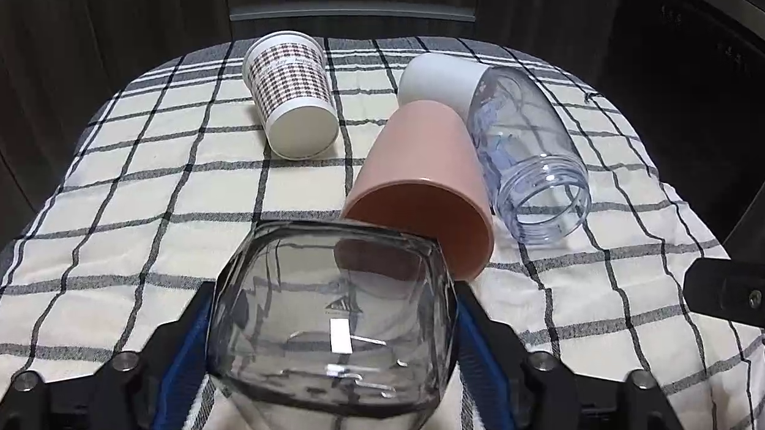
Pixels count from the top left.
Would the patterned paper cup at (x=284, y=74) need a longer hook than the pink cup at (x=421, y=182) to pull it in to the camera?
Yes
Which way, rightward or leftward in the camera's view, must the pink cup at (x=421, y=182) be slid to knock into the patterned paper cup at (x=284, y=74)?
Leftward
If the camera were pointing due north, would the pink cup at (x=421, y=182) be east or west of the patterned paper cup at (x=284, y=74)?
East
